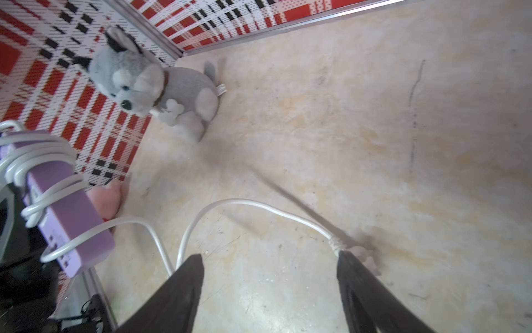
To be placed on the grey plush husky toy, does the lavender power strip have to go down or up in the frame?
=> up
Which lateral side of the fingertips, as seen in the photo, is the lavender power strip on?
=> left
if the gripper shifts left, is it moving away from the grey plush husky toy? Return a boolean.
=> false
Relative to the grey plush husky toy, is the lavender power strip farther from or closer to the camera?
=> closer
